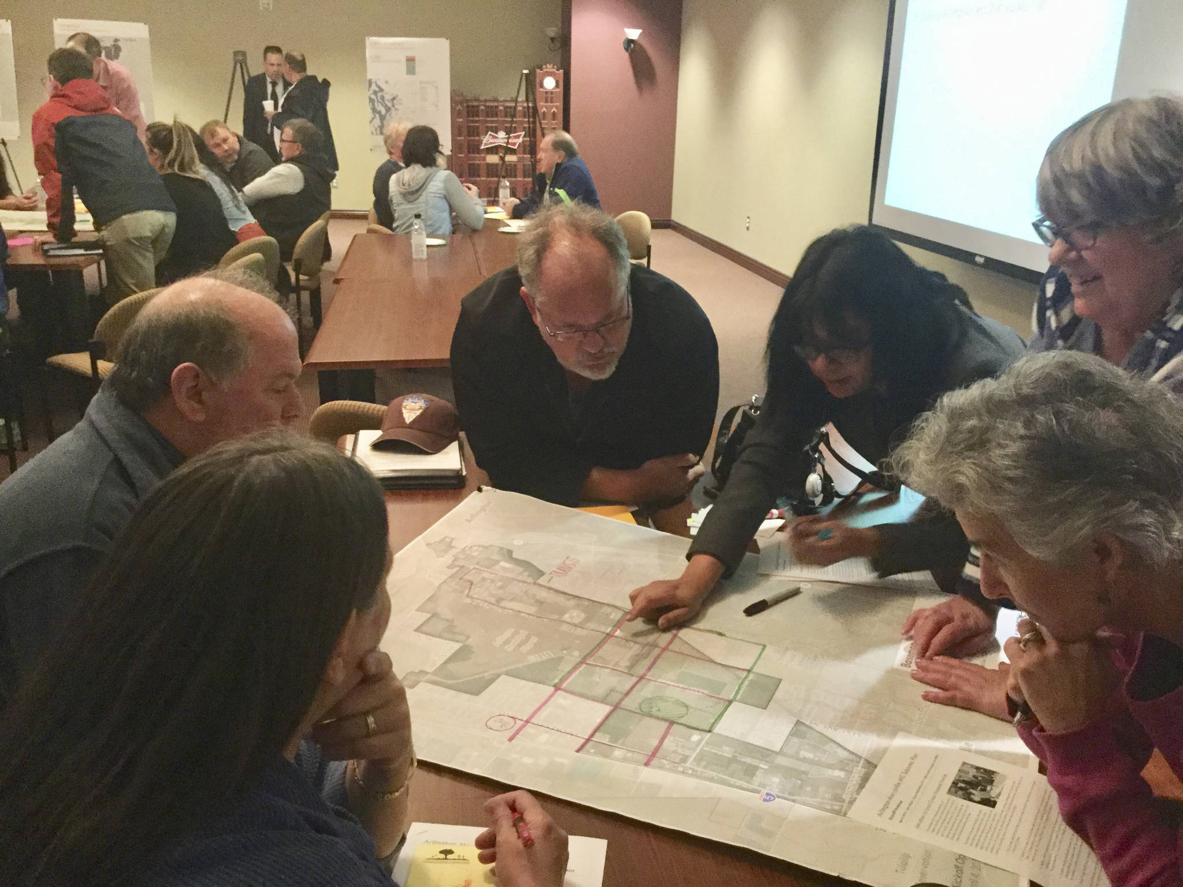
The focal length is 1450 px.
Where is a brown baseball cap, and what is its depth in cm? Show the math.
Location: (419, 424)
Edges: (382, 426), (459, 420)
Apparent span = √((459 − 382)² + (426 − 420)²) = 77 px
True span ≈ 14.1 cm
Distance from the camera = focal length × true span ÷ apparent span = 1450 × 14.1 ÷ 77 = 265.5 cm
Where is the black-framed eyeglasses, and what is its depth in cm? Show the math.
Location: (589, 330)
Edges: (548, 335), (632, 316)
Apparent span = √((632 − 548)² + (335 − 316)²) = 86 px
True span ≈ 15.2 cm
Distance from the camera = focal length × true span ÷ apparent span = 1450 × 15.2 ÷ 86 = 256.3 cm
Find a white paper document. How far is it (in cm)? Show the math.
Location: (838, 571)
Edges: (759, 557), (934, 585)
Apparent span = √((934 − 759)² + (585 − 557)²) = 177 px
True span ≈ 27.2 cm
Distance from the camera = focal length × true span ÷ apparent span = 1450 × 27.2 ÷ 177 = 222.8 cm
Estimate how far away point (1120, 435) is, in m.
1.656
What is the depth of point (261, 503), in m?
1.474
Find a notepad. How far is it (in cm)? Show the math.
Location: (408, 464)
Edges: (346, 450), (464, 476)
Apparent span = √((464 − 346)² + (476 − 450)²) = 121 px
True span ≈ 21.3 cm
Distance from the camera = focal length × true span ÷ apparent span = 1450 × 21.3 ÷ 121 = 255.2 cm
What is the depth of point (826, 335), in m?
2.293
